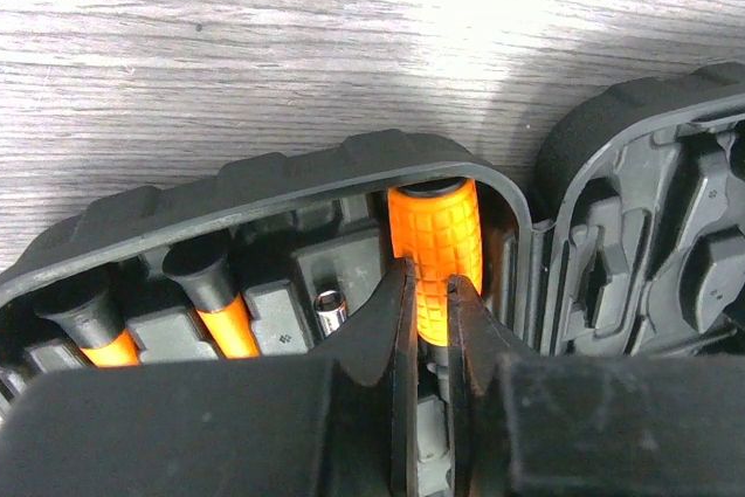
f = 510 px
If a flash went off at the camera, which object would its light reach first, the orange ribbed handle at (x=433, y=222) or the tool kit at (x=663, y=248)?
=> The orange ribbed handle
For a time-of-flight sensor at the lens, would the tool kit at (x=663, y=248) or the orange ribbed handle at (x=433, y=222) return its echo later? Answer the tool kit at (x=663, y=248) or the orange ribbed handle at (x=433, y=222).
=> The tool kit
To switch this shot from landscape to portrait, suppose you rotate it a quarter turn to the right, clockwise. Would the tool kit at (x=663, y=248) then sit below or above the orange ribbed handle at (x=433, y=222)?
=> Below
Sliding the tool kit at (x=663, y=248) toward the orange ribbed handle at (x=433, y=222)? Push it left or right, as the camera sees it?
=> Left
